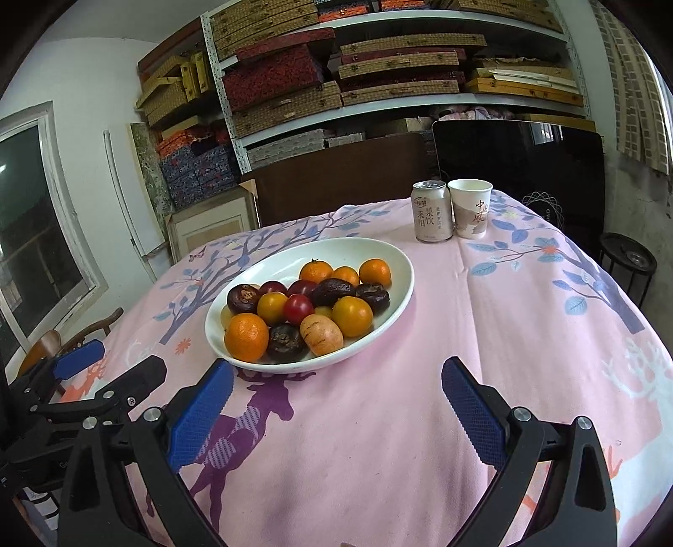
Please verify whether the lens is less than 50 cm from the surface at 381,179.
no

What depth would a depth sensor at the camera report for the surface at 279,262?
approx. 40.4 cm

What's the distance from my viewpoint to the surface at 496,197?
approx. 48.6 cm

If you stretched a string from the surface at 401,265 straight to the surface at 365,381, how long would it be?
approx. 14.9 cm

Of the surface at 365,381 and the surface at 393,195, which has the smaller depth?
the surface at 365,381

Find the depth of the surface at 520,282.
approx. 25.0 cm

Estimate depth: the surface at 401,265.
approx. 30.4 cm

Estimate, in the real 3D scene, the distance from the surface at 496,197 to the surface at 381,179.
approx. 67.4 cm

